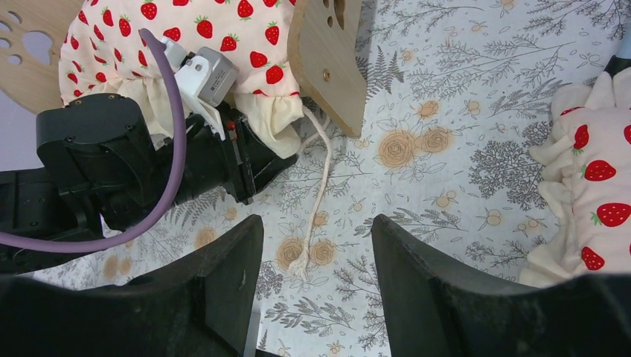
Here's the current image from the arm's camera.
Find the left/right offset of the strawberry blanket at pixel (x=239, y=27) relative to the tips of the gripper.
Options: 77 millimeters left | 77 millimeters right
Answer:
77 millimeters left
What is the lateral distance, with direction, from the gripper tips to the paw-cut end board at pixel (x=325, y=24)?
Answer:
7 millimeters right.
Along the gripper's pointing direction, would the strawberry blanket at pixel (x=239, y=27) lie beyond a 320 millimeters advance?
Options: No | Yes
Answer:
No
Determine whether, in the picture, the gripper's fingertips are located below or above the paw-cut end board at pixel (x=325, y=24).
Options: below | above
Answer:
below
